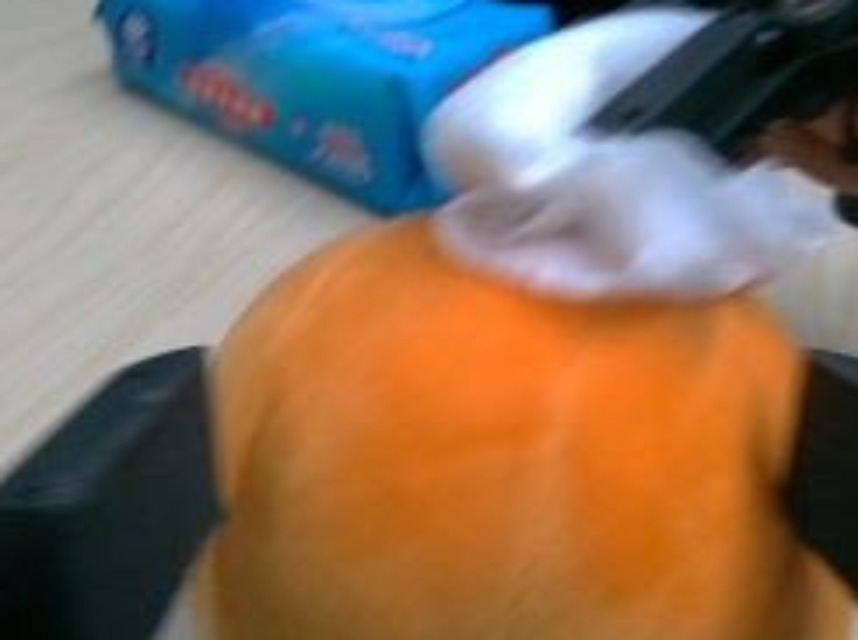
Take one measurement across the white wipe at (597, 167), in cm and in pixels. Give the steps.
True span ~ 4.2 cm
Endpoints: (523, 51), (679, 296)
Span in the image = sqrt((679 - 523)**2 + (296 - 51)**2) = 290 px
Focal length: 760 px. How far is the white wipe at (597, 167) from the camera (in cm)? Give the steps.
Depth = focal length * true span / span in the image = 760 * 4.2 / 290 = 11.0 cm
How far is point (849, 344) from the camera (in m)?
0.29
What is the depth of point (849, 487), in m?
0.09
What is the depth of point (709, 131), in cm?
11.9
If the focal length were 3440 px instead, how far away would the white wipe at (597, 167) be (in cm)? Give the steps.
Depth = focal length * true span / span in the image = 3440 * 4.2 / 290 = 49.8 cm
